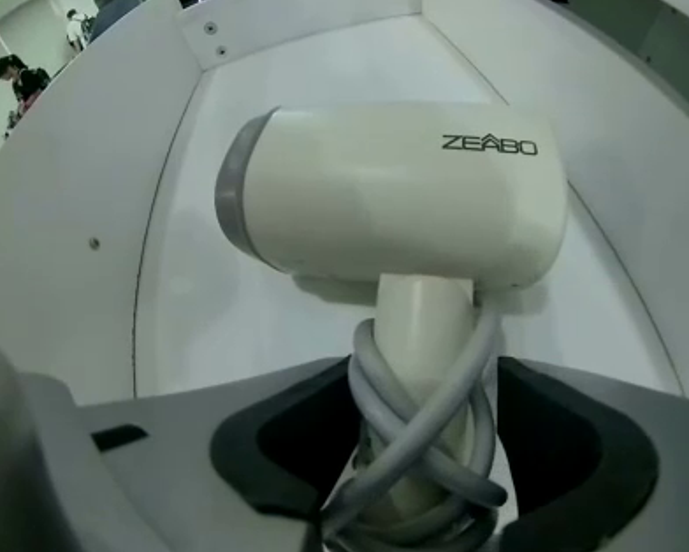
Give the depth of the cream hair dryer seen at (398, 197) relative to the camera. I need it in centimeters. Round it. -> 8 centimeters.
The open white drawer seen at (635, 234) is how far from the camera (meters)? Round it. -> 0.07 meters.
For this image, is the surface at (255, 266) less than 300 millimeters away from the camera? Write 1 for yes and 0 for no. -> 1
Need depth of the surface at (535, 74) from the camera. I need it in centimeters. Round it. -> 10 centimeters.
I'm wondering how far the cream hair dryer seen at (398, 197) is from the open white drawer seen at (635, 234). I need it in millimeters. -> 115 millimeters.
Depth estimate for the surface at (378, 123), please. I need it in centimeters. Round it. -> 8 centimeters.
